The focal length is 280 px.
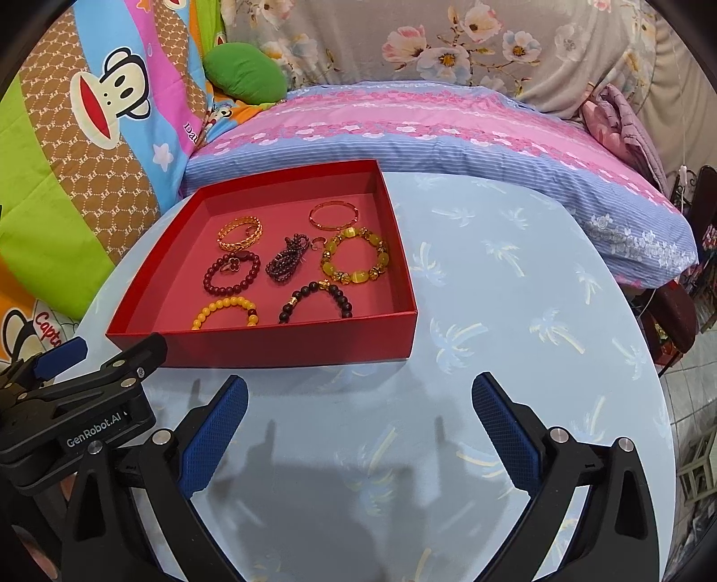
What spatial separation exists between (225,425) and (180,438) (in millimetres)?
22

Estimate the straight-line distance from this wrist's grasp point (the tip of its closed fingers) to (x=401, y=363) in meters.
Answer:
0.06

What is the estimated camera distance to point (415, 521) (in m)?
0.12

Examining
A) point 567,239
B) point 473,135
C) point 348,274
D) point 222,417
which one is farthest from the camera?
point 473,135

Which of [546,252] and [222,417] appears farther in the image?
[546,252]

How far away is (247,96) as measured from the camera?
0.67 m

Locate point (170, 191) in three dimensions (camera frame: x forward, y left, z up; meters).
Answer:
(0.405, 0.359, 0.207)

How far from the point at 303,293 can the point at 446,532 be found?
0.20 metres

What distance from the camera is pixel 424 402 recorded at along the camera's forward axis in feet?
0.54

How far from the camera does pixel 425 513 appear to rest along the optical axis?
119 mm

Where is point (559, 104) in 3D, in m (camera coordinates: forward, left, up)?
(0.682, -0.806, 0.794)

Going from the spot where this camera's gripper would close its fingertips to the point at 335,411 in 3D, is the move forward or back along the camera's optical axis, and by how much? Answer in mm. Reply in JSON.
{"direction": "forward", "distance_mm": 37}

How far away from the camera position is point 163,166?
1.217 ft

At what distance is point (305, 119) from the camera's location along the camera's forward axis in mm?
537

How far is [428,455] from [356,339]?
83 mm

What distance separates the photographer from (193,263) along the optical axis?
0.27 metres

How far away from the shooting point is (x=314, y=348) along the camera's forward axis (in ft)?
0.55

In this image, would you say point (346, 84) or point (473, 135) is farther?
point (346, 84)

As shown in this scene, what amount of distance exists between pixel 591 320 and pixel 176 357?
349mm

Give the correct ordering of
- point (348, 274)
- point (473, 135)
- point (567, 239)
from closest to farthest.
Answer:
point (348, 274) → point (567, 239) → point (473, 135)

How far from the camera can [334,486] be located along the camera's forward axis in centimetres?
13.4

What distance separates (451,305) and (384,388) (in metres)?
0.09

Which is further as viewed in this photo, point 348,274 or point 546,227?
point 546,227

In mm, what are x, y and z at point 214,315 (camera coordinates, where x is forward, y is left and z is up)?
(221, 128, -13)

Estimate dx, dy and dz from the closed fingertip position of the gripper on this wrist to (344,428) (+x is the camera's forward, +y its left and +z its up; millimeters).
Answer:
(29, 10, -42)

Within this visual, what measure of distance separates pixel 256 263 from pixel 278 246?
0.03 m

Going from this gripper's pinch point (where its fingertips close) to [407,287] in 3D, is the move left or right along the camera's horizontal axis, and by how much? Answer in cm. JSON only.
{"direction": "right", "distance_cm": 2.7}
